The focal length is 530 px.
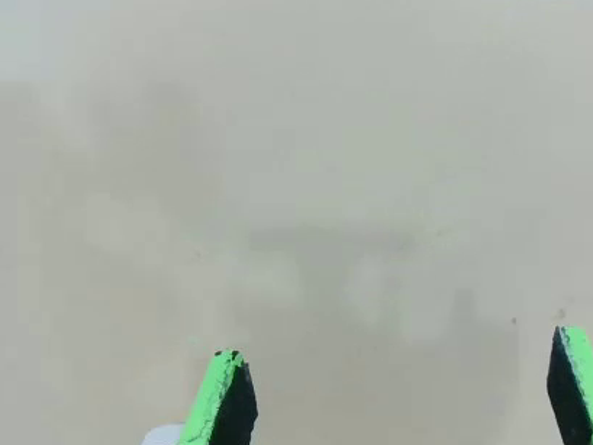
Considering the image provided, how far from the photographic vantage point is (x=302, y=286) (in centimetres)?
25.0

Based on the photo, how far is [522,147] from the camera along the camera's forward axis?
0.255 metres

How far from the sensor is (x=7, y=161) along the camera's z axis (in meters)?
0.261

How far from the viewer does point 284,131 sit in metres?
0.259

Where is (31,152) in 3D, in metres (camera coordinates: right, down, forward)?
(-0.146, -0.038, 0.261)

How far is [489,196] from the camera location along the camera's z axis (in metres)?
0.253

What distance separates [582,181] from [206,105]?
0.203 meters

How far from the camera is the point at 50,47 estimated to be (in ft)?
0.877

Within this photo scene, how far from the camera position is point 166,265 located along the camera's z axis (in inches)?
9.96

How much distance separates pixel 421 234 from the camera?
252mm

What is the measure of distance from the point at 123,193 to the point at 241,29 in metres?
0.105

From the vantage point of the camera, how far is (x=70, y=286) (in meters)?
0.253

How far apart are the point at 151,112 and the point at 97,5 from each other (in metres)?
0.079

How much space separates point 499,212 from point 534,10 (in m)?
0.123

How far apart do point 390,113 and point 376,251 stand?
0.070 meters

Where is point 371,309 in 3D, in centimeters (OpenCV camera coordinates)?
(3.6, 4.2, 24.9)

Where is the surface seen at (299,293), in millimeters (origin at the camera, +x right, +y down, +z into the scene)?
(1, 34, 250)

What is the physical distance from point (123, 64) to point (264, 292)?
5.61 inches
